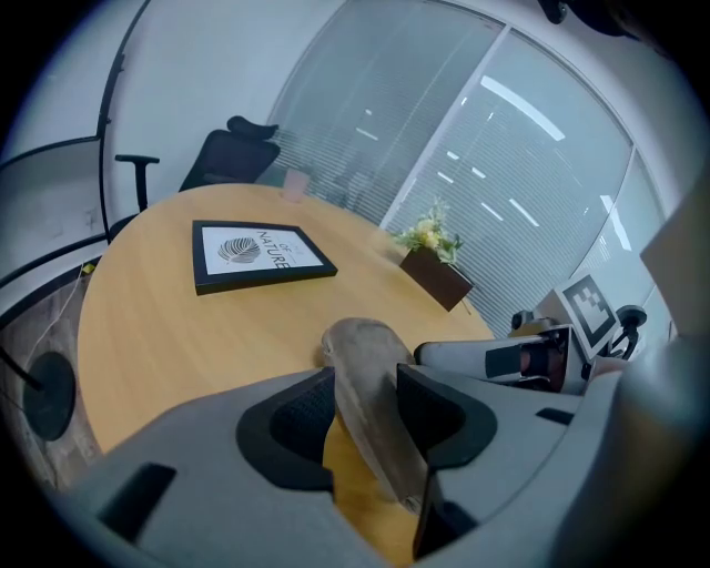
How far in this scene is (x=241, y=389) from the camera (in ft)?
0.21

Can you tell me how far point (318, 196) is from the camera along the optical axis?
2.950ft

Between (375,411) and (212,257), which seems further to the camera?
(212,257)

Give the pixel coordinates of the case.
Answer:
(361,365)

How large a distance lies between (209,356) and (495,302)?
3.614 ft

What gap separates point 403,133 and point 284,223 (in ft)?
2.53

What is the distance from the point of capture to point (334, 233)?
1.445 feet

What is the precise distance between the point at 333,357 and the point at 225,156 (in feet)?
3.87

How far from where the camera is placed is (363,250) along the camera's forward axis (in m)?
0.45

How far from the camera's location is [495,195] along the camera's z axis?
0.61 meters

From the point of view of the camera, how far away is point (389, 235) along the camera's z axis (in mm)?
770

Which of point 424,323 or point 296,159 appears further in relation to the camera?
point 296,159

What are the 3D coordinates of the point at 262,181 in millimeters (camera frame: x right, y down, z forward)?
(-663, -705, 947)

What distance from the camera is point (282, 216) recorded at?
368mm

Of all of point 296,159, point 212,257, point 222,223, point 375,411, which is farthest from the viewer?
point 296,159

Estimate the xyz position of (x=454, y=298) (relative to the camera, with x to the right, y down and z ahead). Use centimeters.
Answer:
(25.0, 3.9, 40.8)

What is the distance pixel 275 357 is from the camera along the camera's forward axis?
13.4 cm

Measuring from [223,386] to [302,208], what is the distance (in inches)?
20.30
